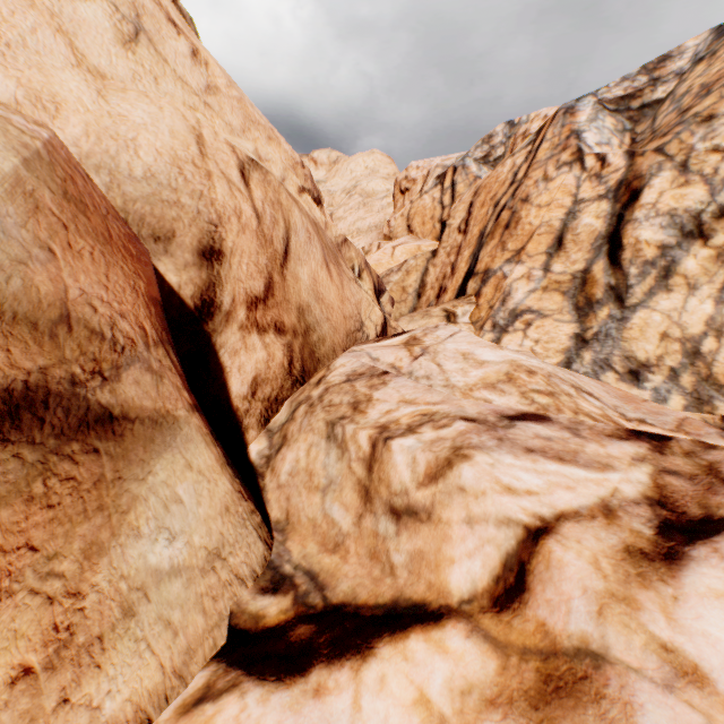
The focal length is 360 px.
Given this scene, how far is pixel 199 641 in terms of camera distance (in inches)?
115

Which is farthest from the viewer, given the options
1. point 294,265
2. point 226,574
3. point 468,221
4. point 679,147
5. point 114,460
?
point 468,221

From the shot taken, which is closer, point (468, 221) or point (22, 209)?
point (22, 209)

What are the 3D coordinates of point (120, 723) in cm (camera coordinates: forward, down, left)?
(241, 240, 161)

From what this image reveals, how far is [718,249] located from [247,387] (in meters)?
12.3

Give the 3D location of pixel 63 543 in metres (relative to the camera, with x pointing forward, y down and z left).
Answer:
(2.61, 1.31, 2.15)

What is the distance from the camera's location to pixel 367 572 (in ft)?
10.6

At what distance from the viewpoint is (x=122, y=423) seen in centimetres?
317

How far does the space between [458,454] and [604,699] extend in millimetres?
1583

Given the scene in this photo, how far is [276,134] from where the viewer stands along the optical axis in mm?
9117

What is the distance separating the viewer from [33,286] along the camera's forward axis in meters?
2.66

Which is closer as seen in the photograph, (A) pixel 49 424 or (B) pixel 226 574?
(A) pixel 49 424

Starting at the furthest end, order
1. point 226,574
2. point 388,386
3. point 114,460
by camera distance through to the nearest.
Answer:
point 388,386 > point 226,574 > point 114,460

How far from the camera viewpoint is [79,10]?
5.26 meters

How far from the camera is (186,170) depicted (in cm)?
525

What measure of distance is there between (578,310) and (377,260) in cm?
2082

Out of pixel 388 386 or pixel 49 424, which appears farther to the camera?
pixel 388 386

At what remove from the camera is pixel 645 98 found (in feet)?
44.3

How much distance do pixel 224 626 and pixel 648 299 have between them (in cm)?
1256

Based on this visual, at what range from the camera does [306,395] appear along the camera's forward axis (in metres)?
5.66

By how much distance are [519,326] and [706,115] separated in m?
7.32

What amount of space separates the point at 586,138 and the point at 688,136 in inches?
146

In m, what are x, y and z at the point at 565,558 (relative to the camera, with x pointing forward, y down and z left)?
(2.21, 1.20, -1.24)
